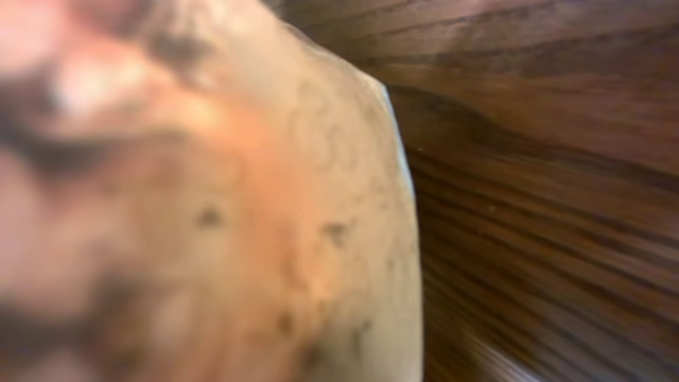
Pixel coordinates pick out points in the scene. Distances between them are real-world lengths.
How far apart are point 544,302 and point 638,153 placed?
0.113 feet

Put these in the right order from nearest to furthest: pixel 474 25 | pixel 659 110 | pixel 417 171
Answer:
pixel 659 110, pixel 474 25, pixel 417 171

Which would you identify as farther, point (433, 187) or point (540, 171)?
point (433, 187)

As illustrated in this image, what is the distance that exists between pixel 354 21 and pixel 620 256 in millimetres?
86

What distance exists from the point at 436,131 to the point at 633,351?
2.25 inches

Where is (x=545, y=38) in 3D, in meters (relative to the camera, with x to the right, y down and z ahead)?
(0.038, -0.027, 0.062)

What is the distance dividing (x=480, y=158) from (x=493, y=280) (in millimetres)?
29

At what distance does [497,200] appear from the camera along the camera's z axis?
0.076 metres

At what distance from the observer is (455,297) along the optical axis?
0.299ft

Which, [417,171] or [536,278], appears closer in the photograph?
[536,278]

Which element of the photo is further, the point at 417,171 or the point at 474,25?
the point at 417,171

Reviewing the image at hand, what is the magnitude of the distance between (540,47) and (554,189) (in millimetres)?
27

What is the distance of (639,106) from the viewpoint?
0.053 meters

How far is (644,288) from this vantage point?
5.7 centimetres

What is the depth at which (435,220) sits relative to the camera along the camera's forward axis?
91mm

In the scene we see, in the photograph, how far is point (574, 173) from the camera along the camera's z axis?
0.205ft

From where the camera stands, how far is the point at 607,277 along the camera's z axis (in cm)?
6.2

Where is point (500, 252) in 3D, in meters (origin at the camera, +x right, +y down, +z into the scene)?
(0.037, 0.014, 0.078)

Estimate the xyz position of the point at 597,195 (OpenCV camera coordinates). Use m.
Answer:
(0.046, 0.001, 0.060)

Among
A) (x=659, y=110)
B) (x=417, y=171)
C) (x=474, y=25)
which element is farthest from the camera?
(x=417, y=171)

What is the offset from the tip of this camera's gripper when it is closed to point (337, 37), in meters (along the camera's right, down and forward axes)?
(0.001, -0.082, 0.013)

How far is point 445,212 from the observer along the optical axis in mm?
88

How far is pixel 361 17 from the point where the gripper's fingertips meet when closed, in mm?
84

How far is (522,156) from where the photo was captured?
0.070 metres
